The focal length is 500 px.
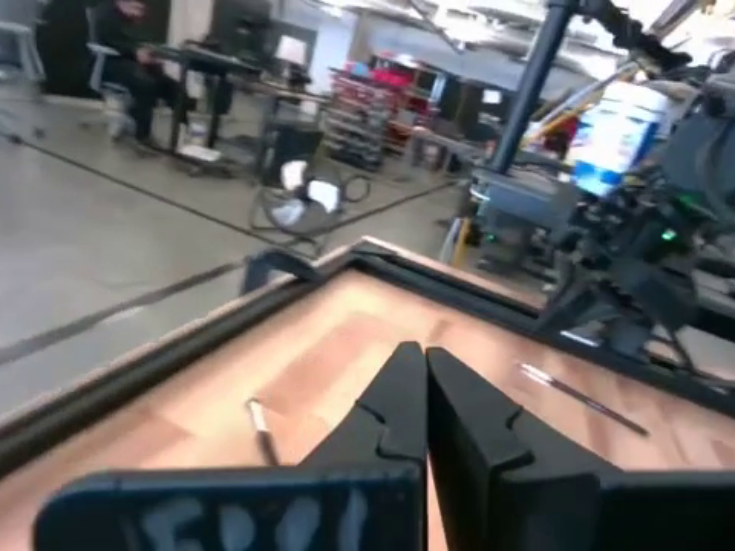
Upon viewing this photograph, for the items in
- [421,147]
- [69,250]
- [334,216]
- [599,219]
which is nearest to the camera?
[599,219]

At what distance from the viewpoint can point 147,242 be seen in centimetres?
257.7

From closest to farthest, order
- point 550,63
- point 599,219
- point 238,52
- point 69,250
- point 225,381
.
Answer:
point 225,381
point 599,219
point 550,63
point 69,250
point 238,52

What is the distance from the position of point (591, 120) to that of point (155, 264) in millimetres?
2091

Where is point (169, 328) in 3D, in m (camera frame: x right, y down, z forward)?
(-0.754, 0.202, 1.909)

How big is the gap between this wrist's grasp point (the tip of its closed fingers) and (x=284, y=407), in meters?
0.274

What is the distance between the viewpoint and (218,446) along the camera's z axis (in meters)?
0.308

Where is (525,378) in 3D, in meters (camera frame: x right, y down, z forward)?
(0.166, 0.108, 0.512)

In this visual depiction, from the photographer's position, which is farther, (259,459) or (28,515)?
(259,459)

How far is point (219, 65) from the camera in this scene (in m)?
3.888

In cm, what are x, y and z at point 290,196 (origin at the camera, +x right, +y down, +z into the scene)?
(-49.0, -50.2, 318.6)

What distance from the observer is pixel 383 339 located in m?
0.505

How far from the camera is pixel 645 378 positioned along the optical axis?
0.579 meters

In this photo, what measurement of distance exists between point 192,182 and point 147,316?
1995 mm

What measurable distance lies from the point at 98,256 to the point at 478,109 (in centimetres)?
353.4

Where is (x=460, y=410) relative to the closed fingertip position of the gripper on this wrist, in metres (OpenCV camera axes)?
(0.000, 0.001, -0.034)

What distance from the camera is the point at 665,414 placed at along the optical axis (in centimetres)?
52.3

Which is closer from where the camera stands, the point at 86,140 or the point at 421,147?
the point at 86,140

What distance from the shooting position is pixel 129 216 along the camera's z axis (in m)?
2.814

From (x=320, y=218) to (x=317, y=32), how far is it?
226.8 centimetres

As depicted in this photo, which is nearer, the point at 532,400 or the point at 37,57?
the point at 532,400

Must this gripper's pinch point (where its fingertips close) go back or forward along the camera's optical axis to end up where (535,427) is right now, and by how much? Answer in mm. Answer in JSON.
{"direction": "back", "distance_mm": 41}

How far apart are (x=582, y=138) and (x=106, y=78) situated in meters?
4.189

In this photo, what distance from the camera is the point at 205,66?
386.3 centimetres

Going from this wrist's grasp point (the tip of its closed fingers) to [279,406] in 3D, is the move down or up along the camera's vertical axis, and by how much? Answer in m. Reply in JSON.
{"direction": "down", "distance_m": 0.075}

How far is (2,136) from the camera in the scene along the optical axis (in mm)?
3465

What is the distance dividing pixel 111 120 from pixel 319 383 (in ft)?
14.631
